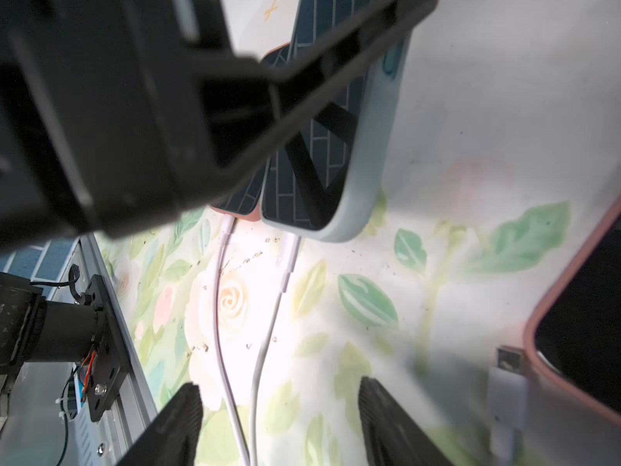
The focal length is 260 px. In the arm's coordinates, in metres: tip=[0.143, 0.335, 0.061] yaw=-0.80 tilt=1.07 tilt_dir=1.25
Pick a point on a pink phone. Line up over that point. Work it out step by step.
Pink phone: at (242, 214)
Spot straight below the gripper: (342, 385)
Gap right in the picture ≈ -0.063 m
Gap up in the picture ≈ 0.107 m
Picture right, in the arm's axes = (cos(yaw), sin(yaw)) = (cos(-0.80), sin(-0.80)) = (0.697, -0.717)
Picture up, in the arm's axes = (-sin(yaw), cos(yaw)) = (0.717, 0.697)
Move = gap right * picture right + gap up * picture up = -0.063 * (0.697, -0.717) + 0.107 * (0.717, 0.697) = (0.033, 0.120) m
Target = tip + move = (0.143, 0.335) + (0.033, 0.120) = (0.176, 0.455) m
Length of the move = sqrt(0.033^2 + 0.120^2) = 0.124 m
Lined up before moving (within 0.02 m)? 0.124 >= 0.02, so no
